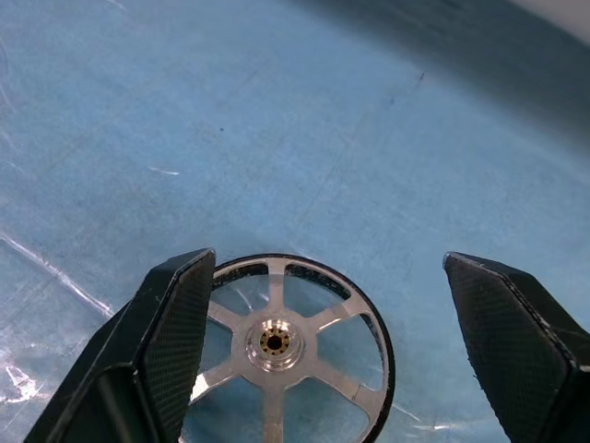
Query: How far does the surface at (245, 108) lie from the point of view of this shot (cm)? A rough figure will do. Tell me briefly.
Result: About 21 centimetres from the camera.
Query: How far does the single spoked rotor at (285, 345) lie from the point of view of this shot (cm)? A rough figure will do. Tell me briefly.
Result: About 13 centimetres from the camera.
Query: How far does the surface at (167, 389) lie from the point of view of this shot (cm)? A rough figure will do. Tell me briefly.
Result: About 7 centimetres from the camera.
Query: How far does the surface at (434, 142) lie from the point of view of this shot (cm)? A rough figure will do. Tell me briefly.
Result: About 23 centimetres from the camera.
